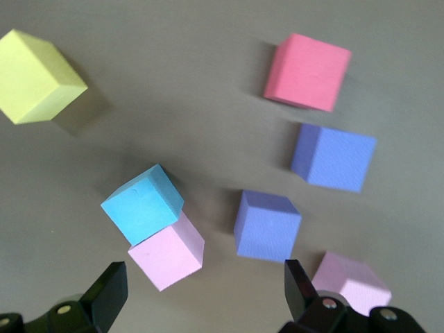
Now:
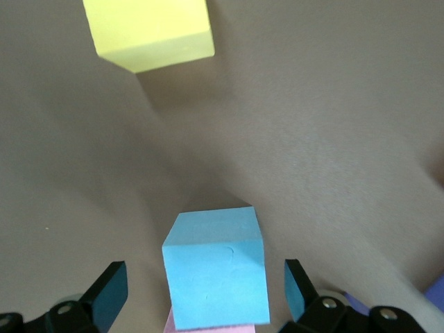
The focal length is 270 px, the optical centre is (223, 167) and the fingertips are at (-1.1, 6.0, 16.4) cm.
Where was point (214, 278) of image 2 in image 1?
[135, 209]
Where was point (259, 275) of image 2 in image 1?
[158, 196]
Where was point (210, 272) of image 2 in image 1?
[131, 207]
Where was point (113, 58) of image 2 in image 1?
[26, 120]
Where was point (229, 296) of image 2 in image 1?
[149, 215]
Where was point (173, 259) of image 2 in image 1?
[109, 208]
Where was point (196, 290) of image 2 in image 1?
[130, 219]
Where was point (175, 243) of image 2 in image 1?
[107, 200]
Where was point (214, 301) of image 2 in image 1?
[142, 221]
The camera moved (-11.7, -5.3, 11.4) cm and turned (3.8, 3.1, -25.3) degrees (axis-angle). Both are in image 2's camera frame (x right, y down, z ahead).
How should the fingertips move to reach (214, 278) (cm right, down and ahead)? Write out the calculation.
In image 1: (135, 209)
Lens distortion: small
With the camera's turn undone = (135, 209) rotated by (-3.8, -3.1, 25.3) degrees = (104, 182)
Parallax in x = 104 - 214 = -110 px
Pixels from centre = 104 - 223 = -119 px
Depth = (focal length * move right - pixels from centre * move ahead) / parallax = (270 * (-11.7) - (-119) * 11.4) / (-110) = (-3159 - (-1356.6)) / (-110) = -1802.4 / (-110) = 16.4 cm
Right of the camera = (x - centre x) * depth / focal length = (214 - 223) * 16.4 / 270 = -0.5 cm
Down from the camera = (y - centre y) * depth / focal length = (278 - 167) * 16.4 / 270 = 6.7 cm
Offset = (right, down, depth) - fingertips = (-0.5, 6.7, 16.4) - (-1.1, 6.0, 16.4) = (0.6, 0.7, 0.0) cm
Between the fingers? yes
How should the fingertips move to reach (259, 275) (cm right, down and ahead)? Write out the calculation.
In image 1: (158, 196)
Lens distortion: small
With the camera's turn undone = (158, 196) rotated by (-3.8, -3.1, 25.3) degrees = (132, 180)
Parallax in x = 132 - 259 = -127 px
Pixels from centre = 132 - 223 = -91 px
Depth = (focal length * move right - pixels from centre * move ahead) / parallax = (270 * (-11.7) - (-91) * 11.4) / (-127) = (-3159 - (-1037.4)) / (-127) = -2121.6 / (-127) = 16.7 cm
Right of the camera = (x - centre x) * depth / focal length = (259 - 223) * 16.7 / 270 = 2.2 cm
Down from the camera = (y - centre y) * depth / focal length = (275 - 167) * 16.7 / 270 = 6.7 cm
Offset = (right, down, depth) - fingertips = (2.2, 6.7, 16.7) - (-1.1, 6.0, 16.4) = (3.3, 0.7, 0.3) cm
Between the fingers? maybe
